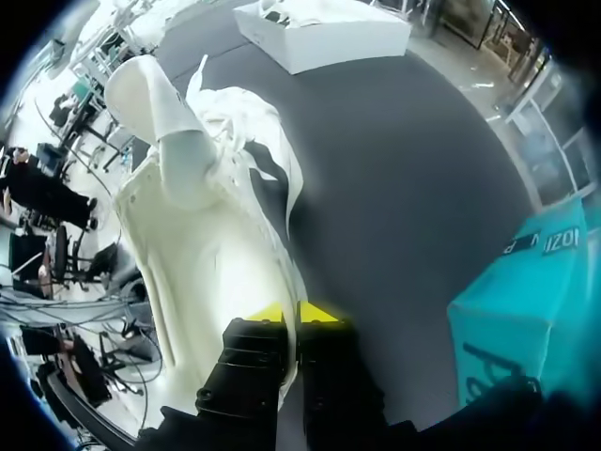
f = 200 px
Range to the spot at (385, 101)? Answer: 9.5 inches
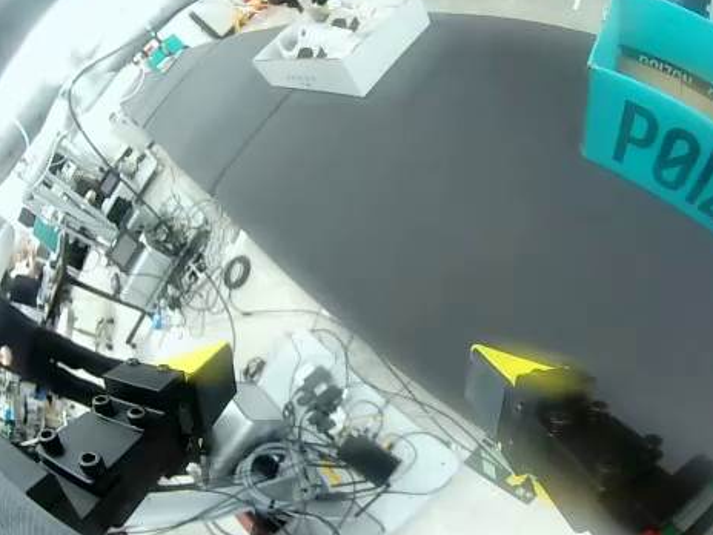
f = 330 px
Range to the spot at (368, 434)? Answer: 38.5 inches
